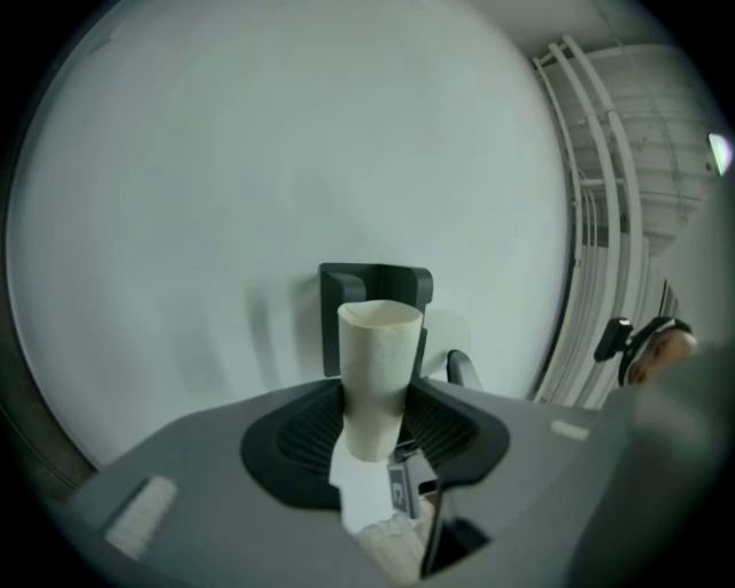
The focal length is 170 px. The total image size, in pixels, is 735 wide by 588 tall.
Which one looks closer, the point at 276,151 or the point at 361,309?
the point at 361,309

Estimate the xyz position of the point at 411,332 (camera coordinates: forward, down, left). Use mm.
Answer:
(75, 17, -19)

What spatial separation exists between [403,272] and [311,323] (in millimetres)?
132

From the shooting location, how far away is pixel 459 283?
29.7cm

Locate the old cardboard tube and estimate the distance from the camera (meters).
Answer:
(376, 373), 0.075 meters

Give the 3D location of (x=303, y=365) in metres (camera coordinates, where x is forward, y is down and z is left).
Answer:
(0.222, 0.100, 0.091)

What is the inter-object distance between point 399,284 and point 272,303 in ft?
0.50

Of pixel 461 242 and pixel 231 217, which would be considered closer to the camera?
pixel 231 217

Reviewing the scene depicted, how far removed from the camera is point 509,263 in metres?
0.35

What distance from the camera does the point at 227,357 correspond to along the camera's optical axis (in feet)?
0.60

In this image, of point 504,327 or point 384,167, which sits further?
point 504,327

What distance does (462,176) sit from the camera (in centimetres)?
25.3

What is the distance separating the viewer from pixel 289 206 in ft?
0.60

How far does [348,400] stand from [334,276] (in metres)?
0.12

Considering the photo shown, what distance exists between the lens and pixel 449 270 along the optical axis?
28.1cm

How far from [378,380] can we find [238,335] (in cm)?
20.2

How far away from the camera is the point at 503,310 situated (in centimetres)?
38.2

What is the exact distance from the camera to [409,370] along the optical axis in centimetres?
8.3
